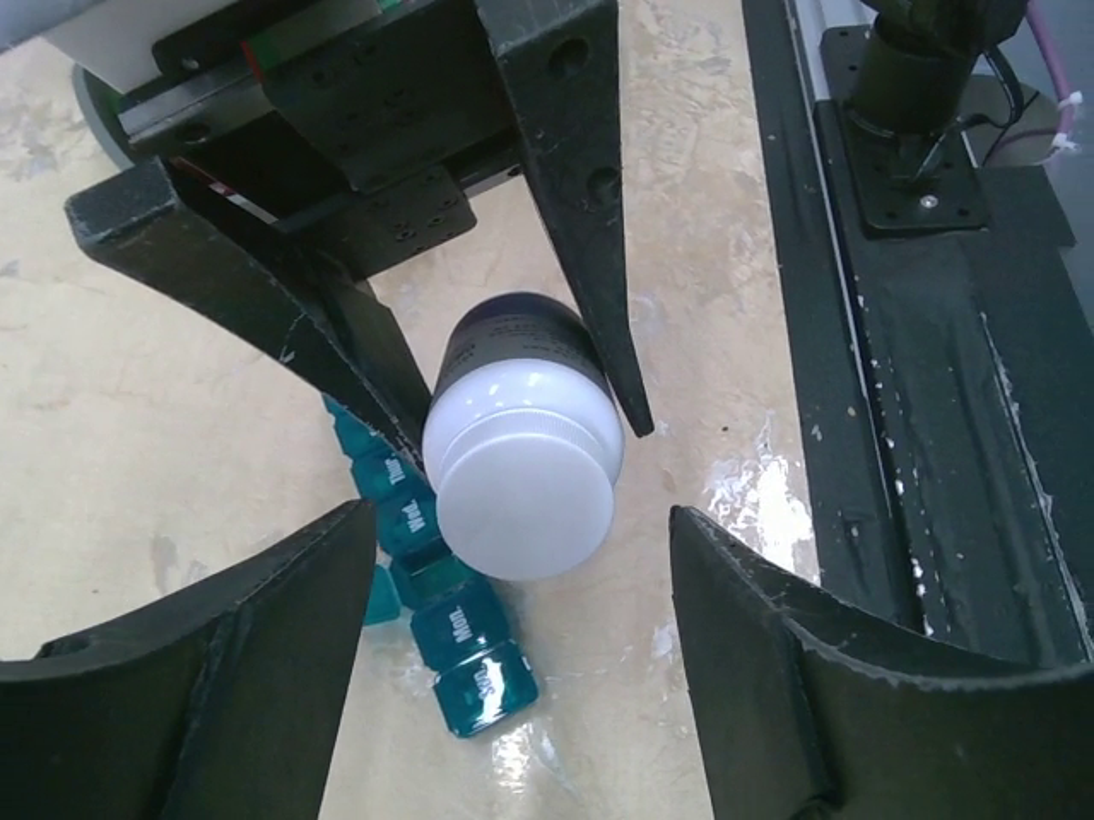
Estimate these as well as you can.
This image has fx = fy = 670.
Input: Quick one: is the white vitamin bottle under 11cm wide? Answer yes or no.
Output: Yes
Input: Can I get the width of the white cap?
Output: Around 3.7cm
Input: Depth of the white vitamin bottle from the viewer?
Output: Around 13.9cm
